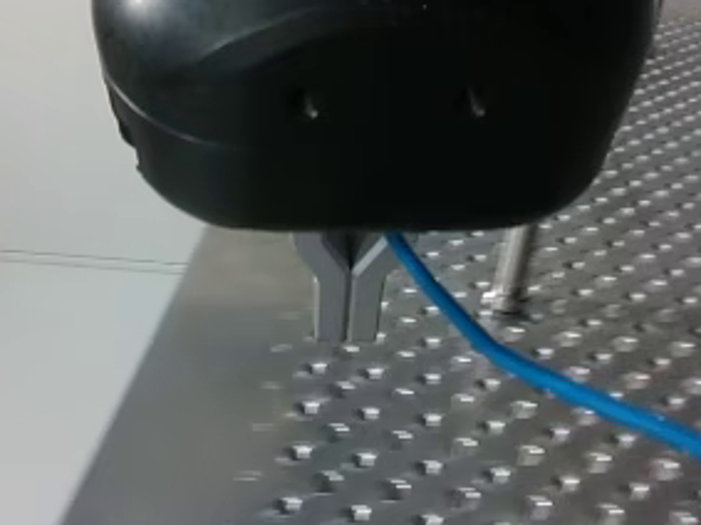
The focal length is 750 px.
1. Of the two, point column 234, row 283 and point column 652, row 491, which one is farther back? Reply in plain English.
Looks like point column 234, row 283.
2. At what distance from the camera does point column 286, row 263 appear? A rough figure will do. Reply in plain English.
Estimated at 0.32 m.
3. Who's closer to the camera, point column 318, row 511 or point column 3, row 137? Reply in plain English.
Point column 318, row 511 is closest.
